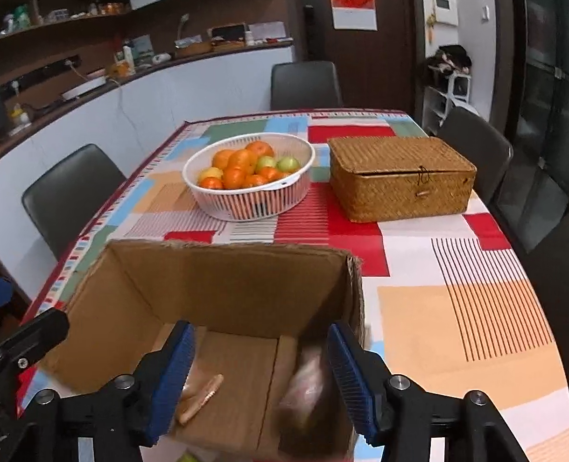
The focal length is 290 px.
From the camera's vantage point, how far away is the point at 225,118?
1.061 m

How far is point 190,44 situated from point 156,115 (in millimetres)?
630

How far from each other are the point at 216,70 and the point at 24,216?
1458 millimetres

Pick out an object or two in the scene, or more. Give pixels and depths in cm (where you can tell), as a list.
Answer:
- closed wicker box (399,175): 42.1 cm
- cheese ball bag (306,387)
- open cardboard box (228,282): 25.2 cm
- tan biscuit bag (198,396): 25.3 cm

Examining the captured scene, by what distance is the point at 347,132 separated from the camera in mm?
812

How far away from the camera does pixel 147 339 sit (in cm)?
30.0

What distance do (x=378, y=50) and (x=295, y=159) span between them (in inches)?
76.73

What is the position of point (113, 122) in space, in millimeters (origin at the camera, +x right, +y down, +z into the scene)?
(-877, -584, 1239)

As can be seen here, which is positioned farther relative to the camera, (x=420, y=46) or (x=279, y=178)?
(x=420, y=46)

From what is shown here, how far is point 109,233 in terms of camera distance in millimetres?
513

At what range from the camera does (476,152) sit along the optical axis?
0.586 meters

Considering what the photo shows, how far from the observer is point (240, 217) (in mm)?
494

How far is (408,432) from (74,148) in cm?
140.0

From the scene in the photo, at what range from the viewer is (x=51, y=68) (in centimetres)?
106.0

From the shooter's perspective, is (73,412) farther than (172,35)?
No

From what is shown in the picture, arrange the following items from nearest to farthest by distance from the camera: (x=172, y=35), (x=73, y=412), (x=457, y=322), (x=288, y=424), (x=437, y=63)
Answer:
(x=73, y=412) → (x=288, y=424) → (x=457, y=322) → (x=437, y=63) → (x=172, y=35)

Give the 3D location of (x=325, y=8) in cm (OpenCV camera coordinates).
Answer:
(34.7, -168.8, 168.8)

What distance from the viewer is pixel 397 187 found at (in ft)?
1.422
